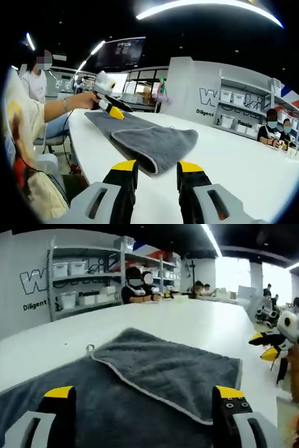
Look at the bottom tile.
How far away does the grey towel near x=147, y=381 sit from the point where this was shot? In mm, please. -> Roughly 199 millimeters from the viewpoint.
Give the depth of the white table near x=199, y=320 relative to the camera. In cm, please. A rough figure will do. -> 63 centimeters or so.
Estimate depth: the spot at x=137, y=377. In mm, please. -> About 208 millimeters.
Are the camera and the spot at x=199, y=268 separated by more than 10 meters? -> Nope
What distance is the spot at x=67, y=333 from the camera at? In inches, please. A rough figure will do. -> That's 19 inches.
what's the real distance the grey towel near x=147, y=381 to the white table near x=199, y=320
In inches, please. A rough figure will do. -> I'd say 21 inches.
